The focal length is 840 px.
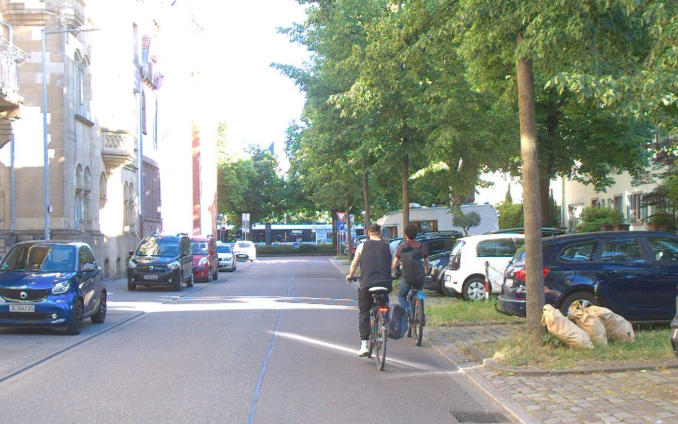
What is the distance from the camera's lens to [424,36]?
9.74m

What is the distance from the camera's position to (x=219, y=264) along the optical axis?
120 ft

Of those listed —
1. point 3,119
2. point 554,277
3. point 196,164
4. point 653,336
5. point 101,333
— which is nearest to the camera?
point 653,336

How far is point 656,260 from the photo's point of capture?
41.6ft

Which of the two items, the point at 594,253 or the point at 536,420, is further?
the point at 594,253

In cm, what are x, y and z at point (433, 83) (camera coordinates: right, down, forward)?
(261, -338, 2328)

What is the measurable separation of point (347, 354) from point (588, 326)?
3.15m

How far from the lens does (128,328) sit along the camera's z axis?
1512 cm

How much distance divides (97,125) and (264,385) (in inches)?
898

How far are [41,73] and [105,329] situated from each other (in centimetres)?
1322

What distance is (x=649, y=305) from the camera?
12643mm

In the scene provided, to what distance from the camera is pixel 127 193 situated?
36.2 m

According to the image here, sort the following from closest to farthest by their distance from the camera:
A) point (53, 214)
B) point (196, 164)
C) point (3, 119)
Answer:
point (3, 119) < point (53, 214) < point (196, 164)

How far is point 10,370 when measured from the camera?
10.4 m

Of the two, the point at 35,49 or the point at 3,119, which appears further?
the point at 35,49

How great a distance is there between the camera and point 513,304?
511 inches

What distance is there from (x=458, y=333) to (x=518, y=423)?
6.20 meters

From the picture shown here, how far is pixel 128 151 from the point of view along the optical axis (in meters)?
31.3

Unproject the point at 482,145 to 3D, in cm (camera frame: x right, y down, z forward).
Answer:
(416, -183, 2450)

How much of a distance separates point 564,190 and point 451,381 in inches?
1808

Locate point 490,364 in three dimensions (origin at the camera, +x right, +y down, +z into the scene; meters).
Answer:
(1.87, 1.79, 10.26)

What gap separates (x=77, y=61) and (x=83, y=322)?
15.6 meters

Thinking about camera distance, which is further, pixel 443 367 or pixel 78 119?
pixel 78 119
